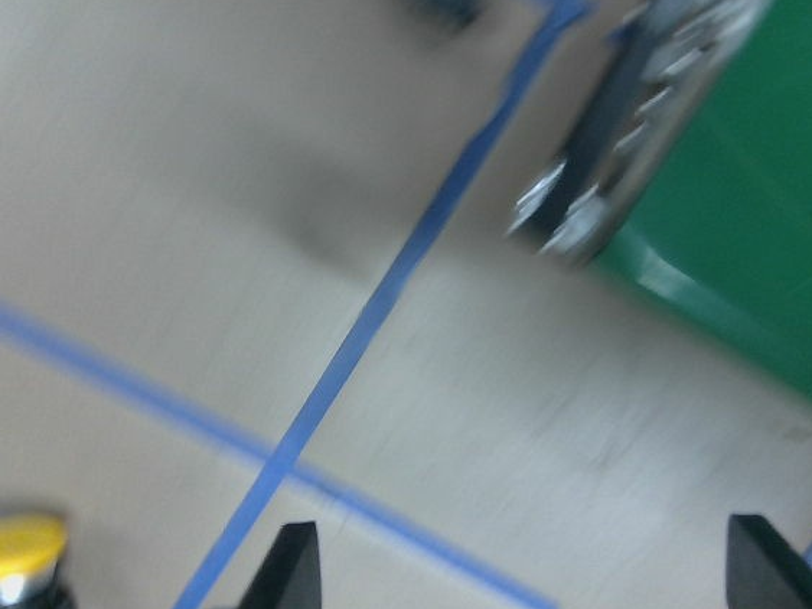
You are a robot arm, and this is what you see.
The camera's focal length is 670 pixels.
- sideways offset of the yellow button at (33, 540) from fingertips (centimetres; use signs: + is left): +20.1
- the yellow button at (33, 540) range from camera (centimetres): 28.9
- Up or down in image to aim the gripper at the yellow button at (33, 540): down
